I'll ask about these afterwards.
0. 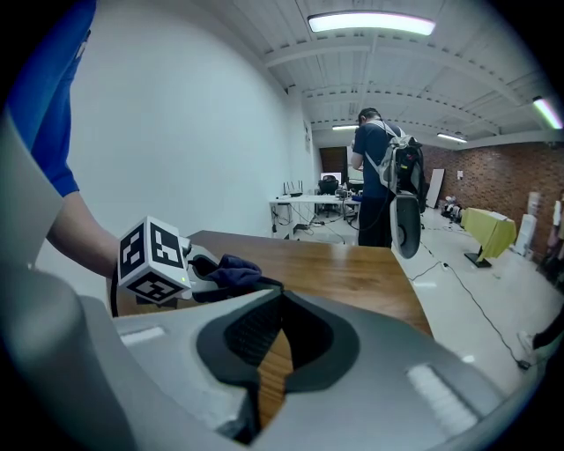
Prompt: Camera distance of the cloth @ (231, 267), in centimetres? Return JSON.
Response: {"result_cm": 22.6}

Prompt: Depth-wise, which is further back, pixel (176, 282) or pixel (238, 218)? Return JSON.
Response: {"result": "pixel (238, 218)"}

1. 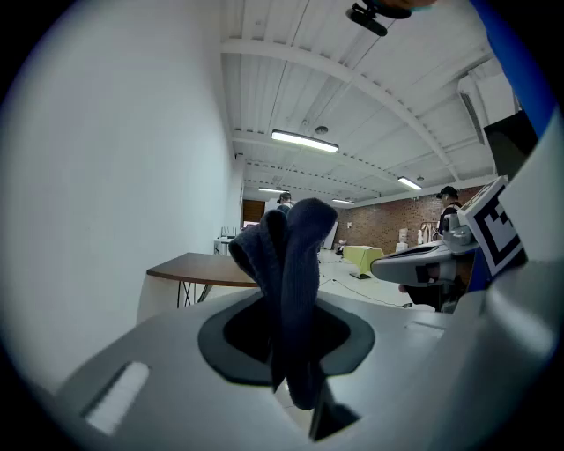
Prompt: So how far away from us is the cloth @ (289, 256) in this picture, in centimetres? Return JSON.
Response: {"result_cm": 7.8}

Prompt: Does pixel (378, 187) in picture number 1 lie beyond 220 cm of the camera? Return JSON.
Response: {"result": true}

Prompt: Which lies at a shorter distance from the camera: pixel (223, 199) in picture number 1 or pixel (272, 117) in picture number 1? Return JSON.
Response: {"result": "pixel (272, 117) in picture number 1"}

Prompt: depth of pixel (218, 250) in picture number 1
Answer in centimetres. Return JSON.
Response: {"result_cm": 215.4}

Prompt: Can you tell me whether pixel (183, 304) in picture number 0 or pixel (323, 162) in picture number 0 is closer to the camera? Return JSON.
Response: {"result": "pixel (183, 304) in picture number 0"}

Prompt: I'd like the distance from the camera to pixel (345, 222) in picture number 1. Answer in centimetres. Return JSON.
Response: {"result_cm": 675.0}

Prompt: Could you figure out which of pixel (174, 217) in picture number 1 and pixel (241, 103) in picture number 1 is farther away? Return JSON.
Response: {"result": "pixel (241, 103) in picture number 1"}

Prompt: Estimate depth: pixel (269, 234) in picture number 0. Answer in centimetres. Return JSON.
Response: {"result_cm": 169.3}

